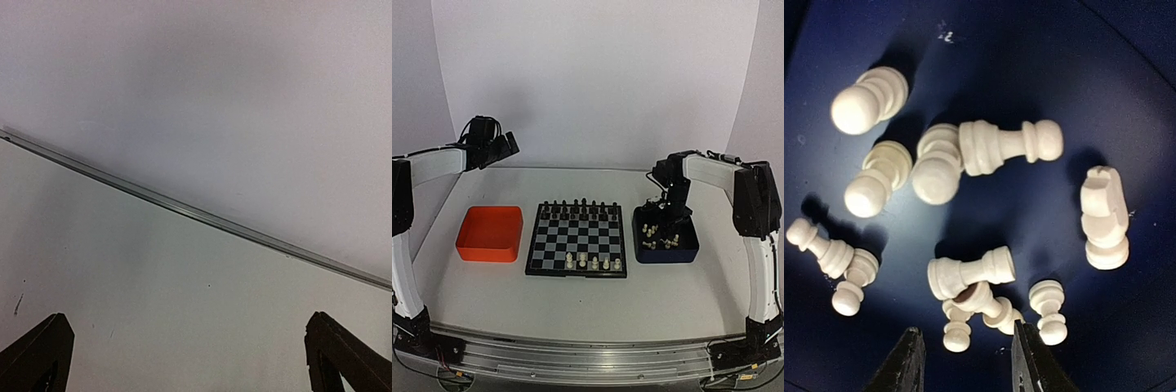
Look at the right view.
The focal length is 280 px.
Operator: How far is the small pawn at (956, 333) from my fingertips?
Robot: 0.5 inches
